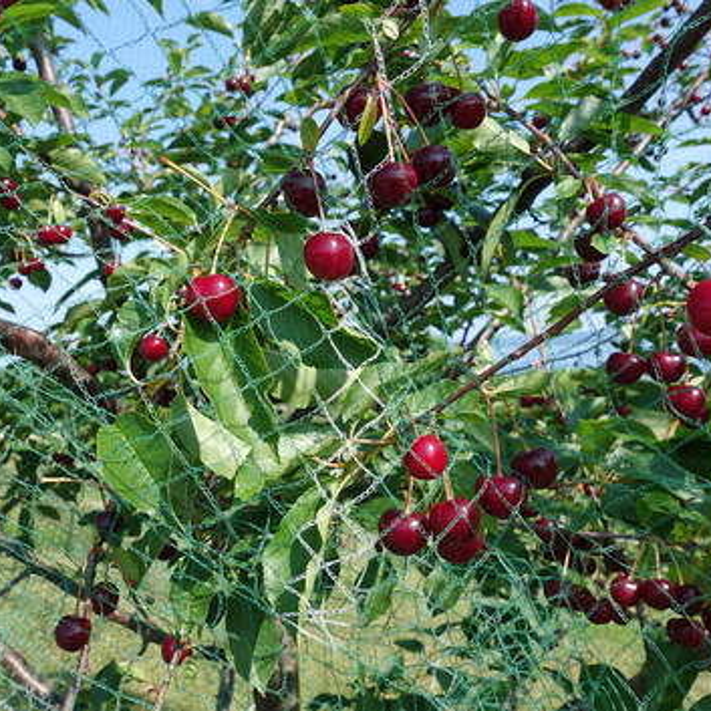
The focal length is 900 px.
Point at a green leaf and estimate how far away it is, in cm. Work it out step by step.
Pixel: (232, 375)
Edges: (200, 321), (262, 438)
Apparent span = sqrt((262 - 200)^2 + (438 - 321)^2) = 132 px
True span: about 4.6 cm
Distance from the camera = focal length * true span / apparent span = 900 * 4.6 / 132 = 31.4 cm
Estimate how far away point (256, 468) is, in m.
0.305
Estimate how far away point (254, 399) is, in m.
0.311
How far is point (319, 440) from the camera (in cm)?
33.4
